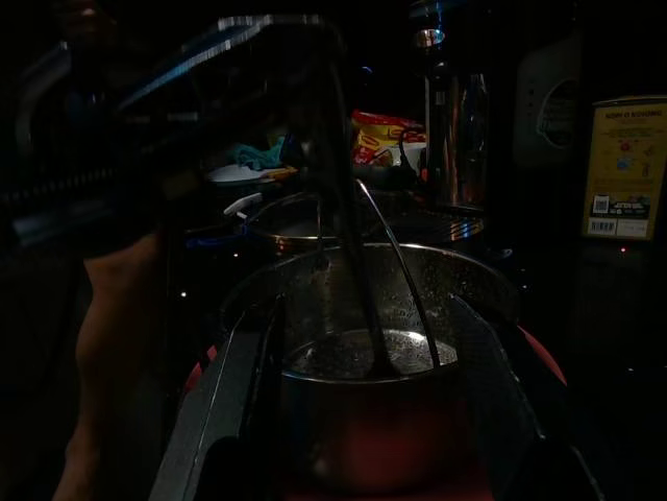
**How far into the scene is point <491, 293>, counting from the camera?**
I'd say 8.6 inches.

**Is the camera closer to point <306, 359> than to point <98, 445>?**
Yes.

**If I'm looking through this camera, how far away is point <483, 284>?**
Close to 8.9 inches.

